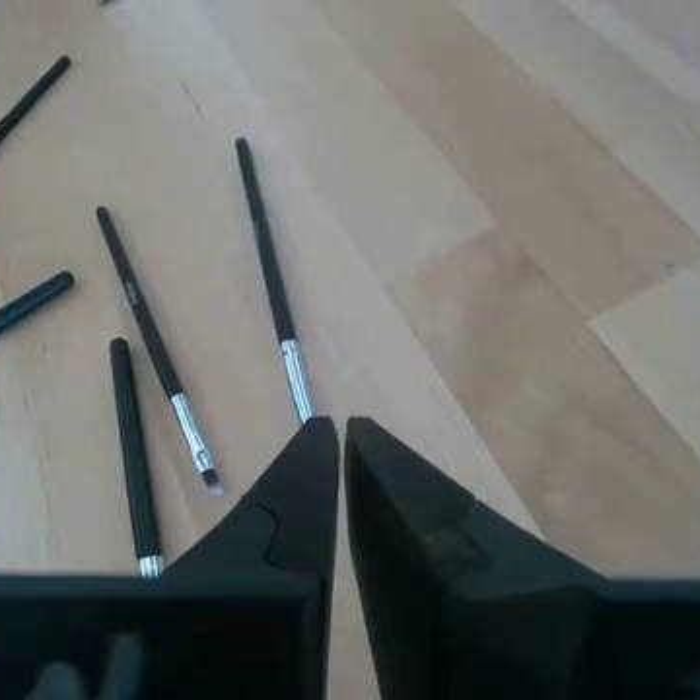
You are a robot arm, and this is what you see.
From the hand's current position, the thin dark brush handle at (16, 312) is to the left.
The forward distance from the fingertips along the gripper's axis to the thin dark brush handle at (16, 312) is 15.3 cm.
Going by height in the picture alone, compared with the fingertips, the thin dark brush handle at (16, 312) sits higher.
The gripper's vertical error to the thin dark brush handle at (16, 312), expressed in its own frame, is 2.1 cm down.
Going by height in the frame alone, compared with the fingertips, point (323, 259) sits higher.
